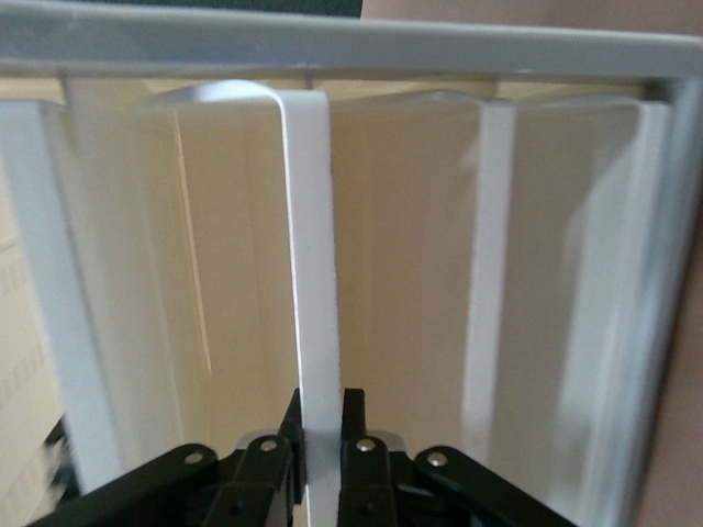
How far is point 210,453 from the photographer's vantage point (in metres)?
0.11

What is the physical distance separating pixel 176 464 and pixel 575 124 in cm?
19.6

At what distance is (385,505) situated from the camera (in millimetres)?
88

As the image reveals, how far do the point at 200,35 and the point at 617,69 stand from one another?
12.9cm

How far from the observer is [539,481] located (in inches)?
9.63

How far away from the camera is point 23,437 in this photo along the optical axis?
8.59 inches

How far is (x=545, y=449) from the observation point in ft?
0.78

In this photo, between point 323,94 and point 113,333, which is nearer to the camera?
point 323,94

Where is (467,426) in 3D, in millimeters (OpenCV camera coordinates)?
(45, 64, 171)

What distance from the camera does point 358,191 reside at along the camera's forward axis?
0.30m

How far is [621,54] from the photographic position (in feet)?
0.45

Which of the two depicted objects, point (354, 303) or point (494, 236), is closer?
point (494, 236)

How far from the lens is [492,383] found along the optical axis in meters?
0.17

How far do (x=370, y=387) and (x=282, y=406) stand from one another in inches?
3.56

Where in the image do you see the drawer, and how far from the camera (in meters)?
[313,286], 0.117 meters

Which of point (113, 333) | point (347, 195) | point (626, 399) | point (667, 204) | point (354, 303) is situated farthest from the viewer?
point (354, 303)

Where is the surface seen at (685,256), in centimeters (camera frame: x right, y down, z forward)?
(13.8, -0.5, 17.5)

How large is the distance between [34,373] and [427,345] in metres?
0.21
